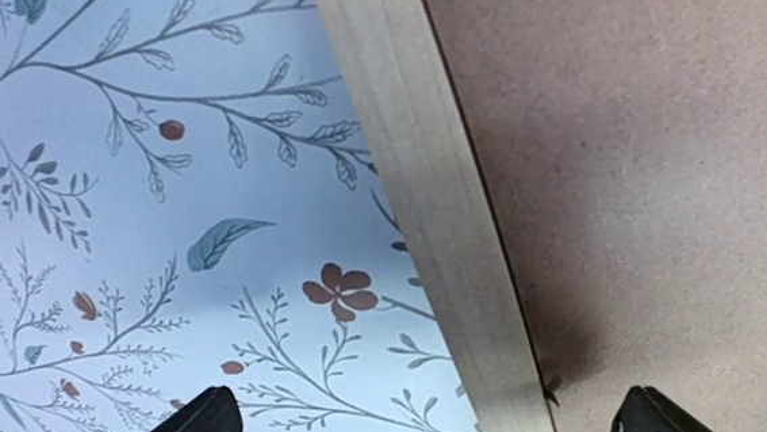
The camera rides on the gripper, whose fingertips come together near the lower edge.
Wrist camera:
- Given the wrist camera frame, should the end effector be moved up or down to point directly at the brown backing board seen at x=651, y=30?
- up
- Does the TCP fall short of the brown backing board seen at x=651, y=30 after 6.5 centimeters along its heading?
- no
- Could you work out how far sideways the hand needs to shift to line up with the brown backing board seen at x=651, y=30? Roughly is fine.
- right 4 centimeters
